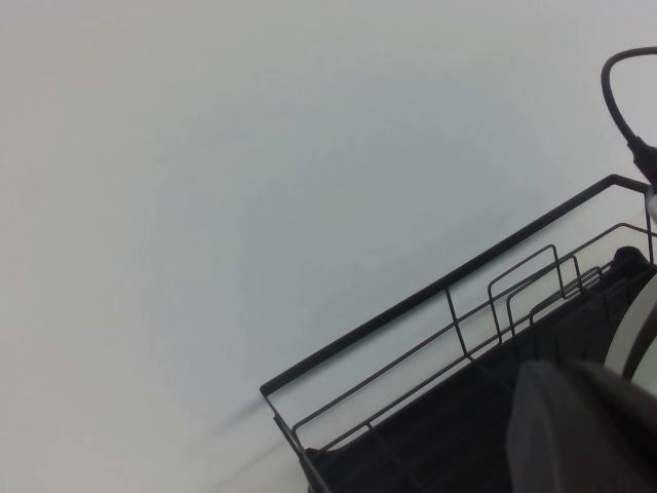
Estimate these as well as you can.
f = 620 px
distance camera to the spot at pixel x=526, y=407 ... 106 mm
nearest pick (the spot at pixel x=533, y=428, the spot at pixel x=510, y=381) ... the spot at pixel x=533, y=428
distance between the spot at pixel x=510, y=381 and the spot at pixel x=578, y=461 ... 487 mm
the spot at pixel x=600, y=404 camera distance ... 95 mm
